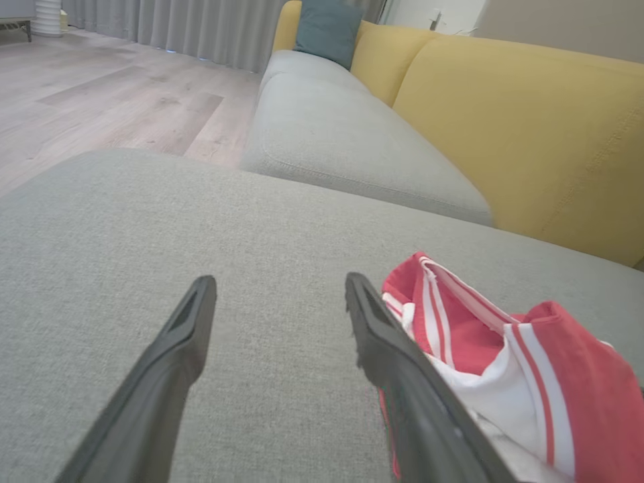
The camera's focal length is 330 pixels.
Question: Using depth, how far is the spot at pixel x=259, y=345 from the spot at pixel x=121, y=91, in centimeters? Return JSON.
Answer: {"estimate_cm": 210.2}

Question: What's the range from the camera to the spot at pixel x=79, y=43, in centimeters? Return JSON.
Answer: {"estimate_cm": 248.8}

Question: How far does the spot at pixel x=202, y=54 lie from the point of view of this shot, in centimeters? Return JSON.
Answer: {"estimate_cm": 327.2}

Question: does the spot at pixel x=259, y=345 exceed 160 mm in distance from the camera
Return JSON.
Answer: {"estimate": true}

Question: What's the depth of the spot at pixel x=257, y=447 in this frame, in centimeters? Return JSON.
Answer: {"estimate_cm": 17.4}

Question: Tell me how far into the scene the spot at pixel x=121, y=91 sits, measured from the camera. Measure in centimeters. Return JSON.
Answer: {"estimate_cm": 175.3}

